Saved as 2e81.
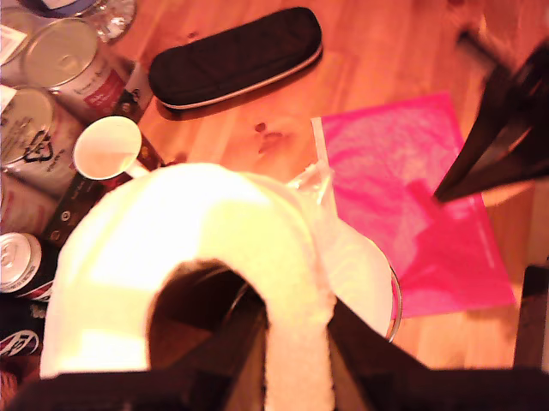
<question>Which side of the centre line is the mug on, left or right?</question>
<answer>Left.</answer>
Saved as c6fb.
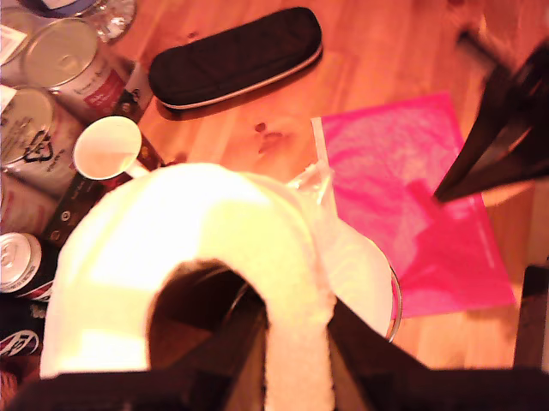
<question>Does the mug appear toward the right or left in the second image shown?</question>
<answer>Left.</answer>
